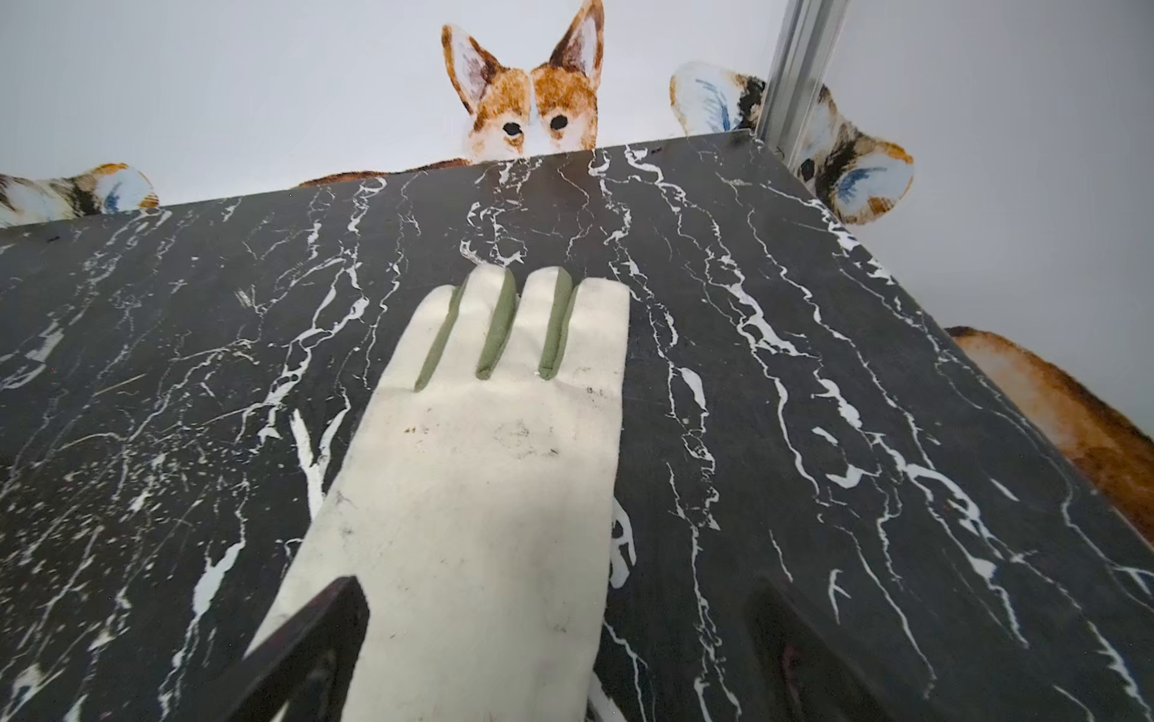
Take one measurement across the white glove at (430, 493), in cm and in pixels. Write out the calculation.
True size ≈ 12.8 cm
Opposite edges: (332, 485), (611, 508)
Size in the image = √((611 - 332)² + (508 - 485)²) = 280 px
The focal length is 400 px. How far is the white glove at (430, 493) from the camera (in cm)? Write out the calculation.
Depth = focal length × true size / size in the image = 400 × 12.8 / 280 = 18.3 cm
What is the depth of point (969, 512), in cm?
16.5
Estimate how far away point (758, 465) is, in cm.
18.4
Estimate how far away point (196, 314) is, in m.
0.282
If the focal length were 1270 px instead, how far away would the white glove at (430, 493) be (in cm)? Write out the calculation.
Depth = focal length × true size / size in the image = 1270 × 12.8 / 280 = 58.1 cm
